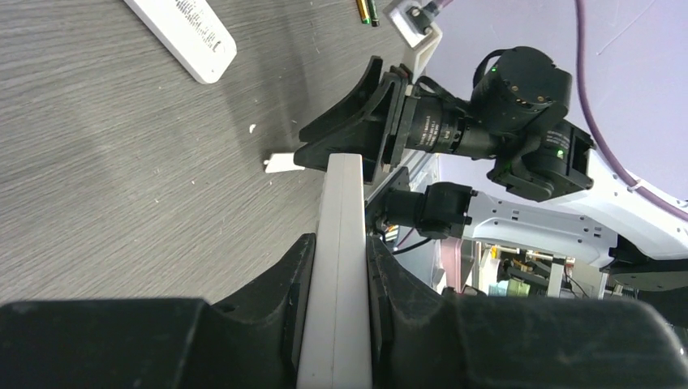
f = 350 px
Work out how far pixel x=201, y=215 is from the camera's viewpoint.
30.6 centimetres

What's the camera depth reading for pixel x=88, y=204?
23.0 centimetres

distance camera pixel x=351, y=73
49.3 centimetres

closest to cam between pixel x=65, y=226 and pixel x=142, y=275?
Pixel x=65, y=226

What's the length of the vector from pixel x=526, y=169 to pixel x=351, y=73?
27.0 centimetres

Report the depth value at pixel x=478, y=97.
30.9 centimetres

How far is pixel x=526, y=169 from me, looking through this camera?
34.0 centimetres

